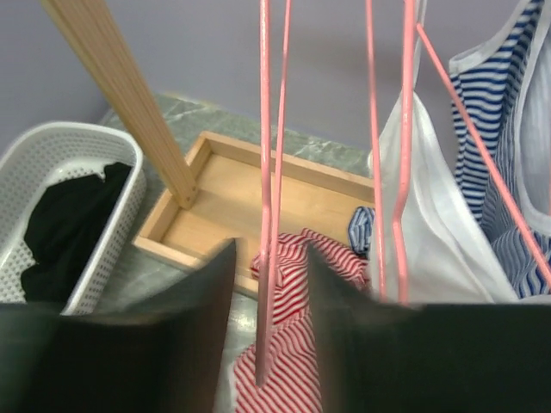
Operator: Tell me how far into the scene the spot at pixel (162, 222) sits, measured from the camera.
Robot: 55.3 centimetres
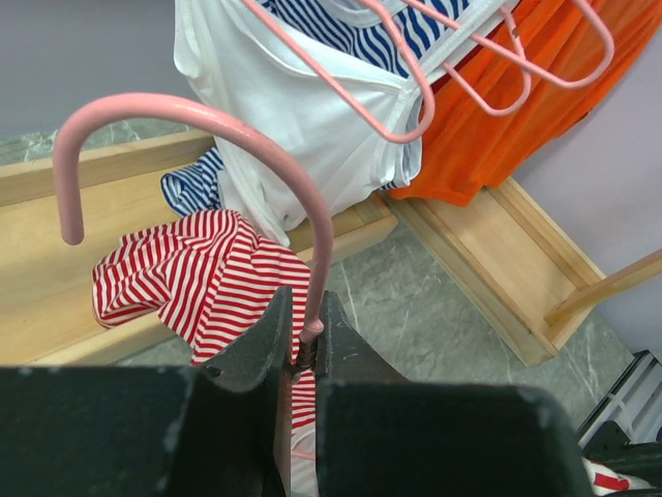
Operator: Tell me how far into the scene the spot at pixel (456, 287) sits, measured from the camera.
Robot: 62.4 centimetres
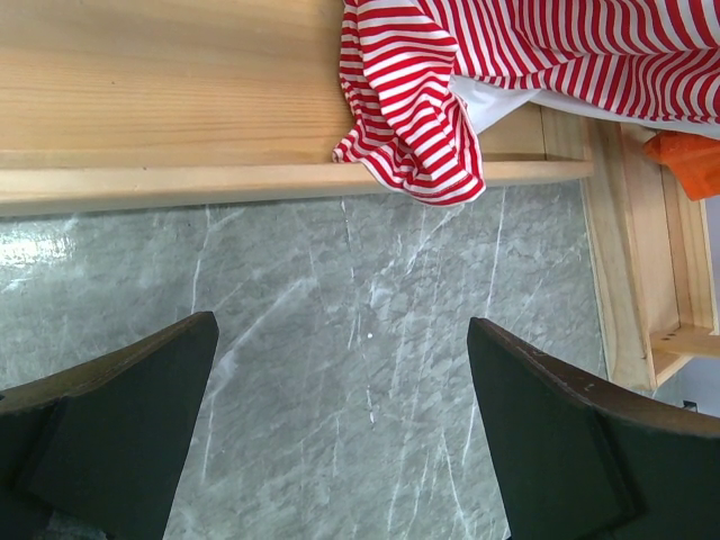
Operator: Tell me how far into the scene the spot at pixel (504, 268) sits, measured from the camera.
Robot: 47.1 centimetres
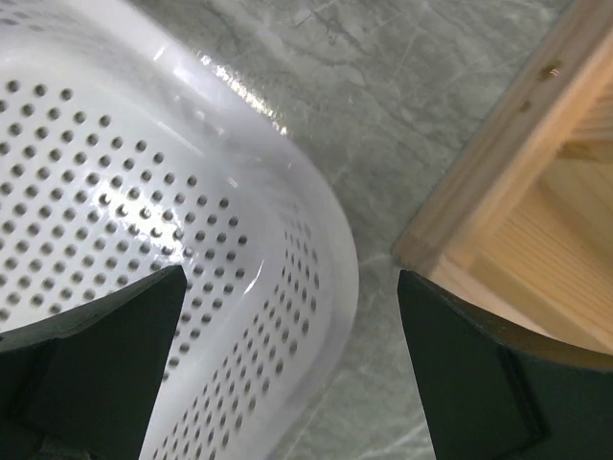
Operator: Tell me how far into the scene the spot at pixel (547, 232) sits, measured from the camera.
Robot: 25.4 centimetres
